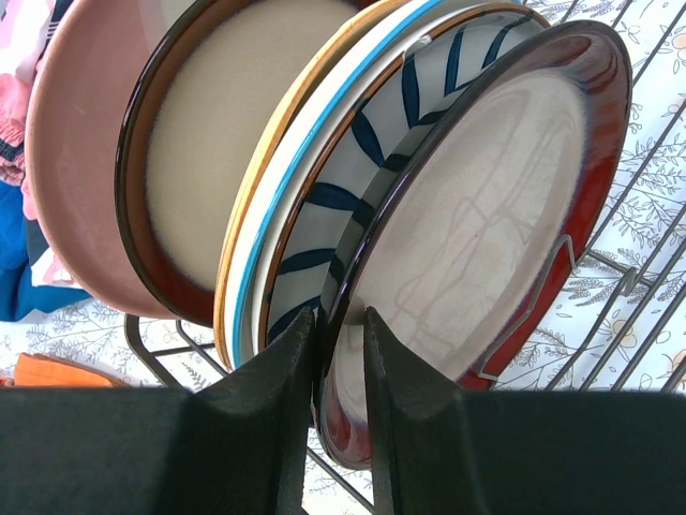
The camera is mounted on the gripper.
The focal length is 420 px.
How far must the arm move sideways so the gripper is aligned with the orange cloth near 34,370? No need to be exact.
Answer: 27 cm left
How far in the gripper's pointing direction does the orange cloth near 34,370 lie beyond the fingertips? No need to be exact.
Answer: approx. 8 cm
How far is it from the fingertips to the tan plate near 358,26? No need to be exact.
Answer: approx. 9 cm
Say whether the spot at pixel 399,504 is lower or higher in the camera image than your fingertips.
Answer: lower
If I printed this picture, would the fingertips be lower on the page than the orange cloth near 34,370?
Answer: no
